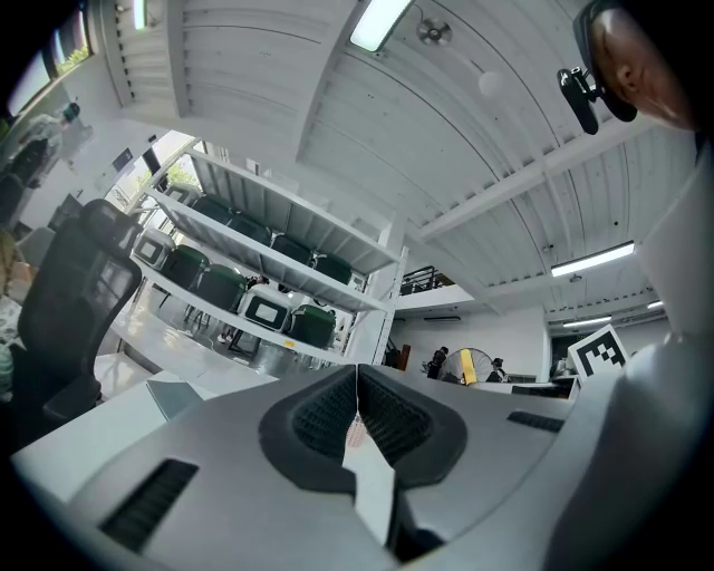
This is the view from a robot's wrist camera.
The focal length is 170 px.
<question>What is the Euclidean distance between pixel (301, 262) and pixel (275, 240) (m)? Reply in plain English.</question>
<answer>Straight line: 0.25 m.</answer>
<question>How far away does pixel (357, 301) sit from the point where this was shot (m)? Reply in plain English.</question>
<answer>I'd estimate 1.34 m.</answer>
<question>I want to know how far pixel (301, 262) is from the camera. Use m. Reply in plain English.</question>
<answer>Depth: 1.18 m.</answer>
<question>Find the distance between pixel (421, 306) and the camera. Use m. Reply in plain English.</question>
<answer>5.02 m from the camera.</answer>
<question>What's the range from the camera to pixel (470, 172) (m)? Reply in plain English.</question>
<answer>Roughly 1.46 m.</answer>
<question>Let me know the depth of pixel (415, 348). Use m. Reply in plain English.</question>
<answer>About 5.75 m from the camera.</answer>
